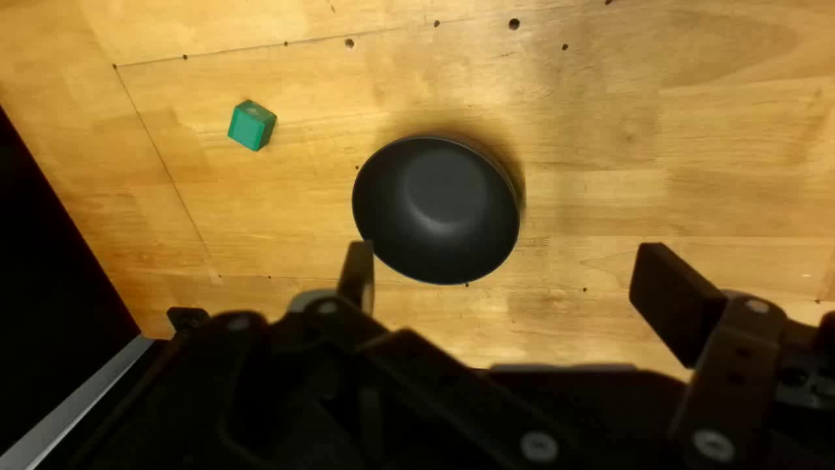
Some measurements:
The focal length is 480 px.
When the block at (253, 119) is dragged toward the photo's centre, which side of it trails, left or right?
Left.

From which side should air be blown at the block at (253, 119) to move it away from the photo's middle, left or right?
Right.

Would the gripper need to open less wide for the block at (253, 119) than for the black bowl at (436, 201)?
Yes.

Two boxes are each made to snugly fit one item, the block at (253, 119) or the black bowl at (436, 201). Which box is made for the block at (253, 119), the smaller box or the bigger box?
The smaller box.

